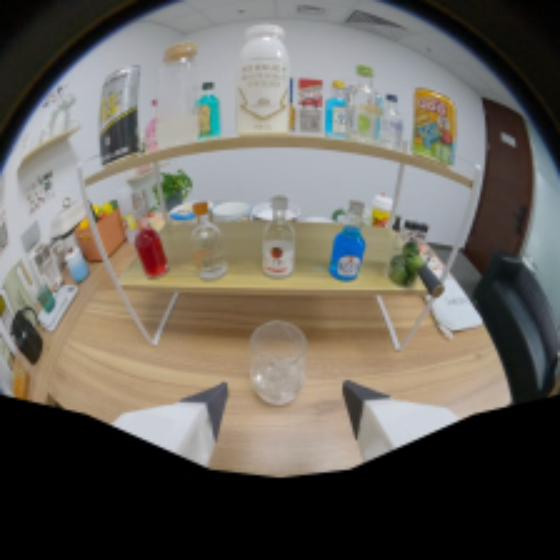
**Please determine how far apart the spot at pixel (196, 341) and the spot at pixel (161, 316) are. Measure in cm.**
11.6 centimeters

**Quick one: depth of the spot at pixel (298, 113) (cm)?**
145.9 centimeters

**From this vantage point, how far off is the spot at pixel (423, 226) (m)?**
0.652 meters

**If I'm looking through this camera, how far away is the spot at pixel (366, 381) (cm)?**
31.9 centimeters

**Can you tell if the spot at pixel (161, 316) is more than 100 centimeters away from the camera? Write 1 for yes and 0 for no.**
0

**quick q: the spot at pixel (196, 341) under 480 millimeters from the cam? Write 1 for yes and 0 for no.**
1

